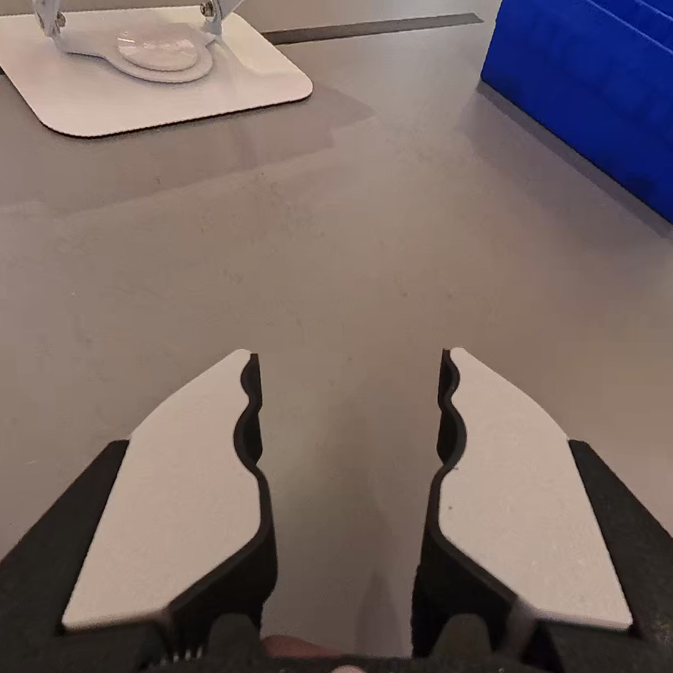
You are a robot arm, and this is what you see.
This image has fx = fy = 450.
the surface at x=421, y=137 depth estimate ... 43 centimeters.
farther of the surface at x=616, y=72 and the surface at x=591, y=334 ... The surface at x=616, y=72.
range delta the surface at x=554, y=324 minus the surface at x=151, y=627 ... 25 centimeters.
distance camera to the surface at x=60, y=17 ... 38 centimeters.
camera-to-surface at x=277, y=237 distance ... 31 centimeters.
